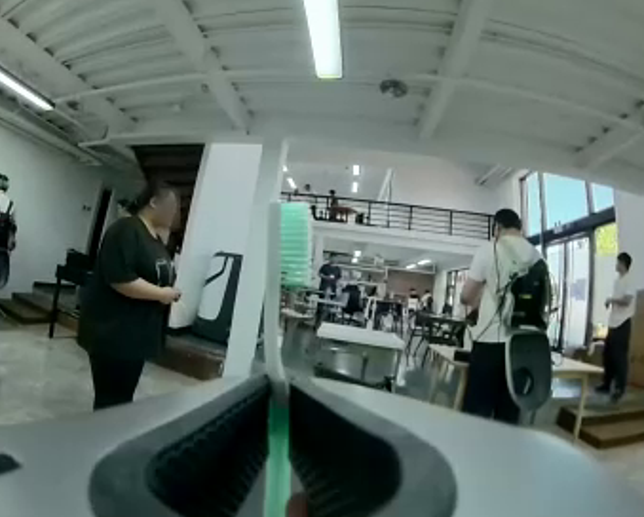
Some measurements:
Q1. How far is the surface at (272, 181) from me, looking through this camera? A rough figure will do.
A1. 2.6 m.

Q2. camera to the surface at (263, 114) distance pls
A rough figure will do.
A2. 2.6 m.

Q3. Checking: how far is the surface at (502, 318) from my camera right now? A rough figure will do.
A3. 1.4 m.

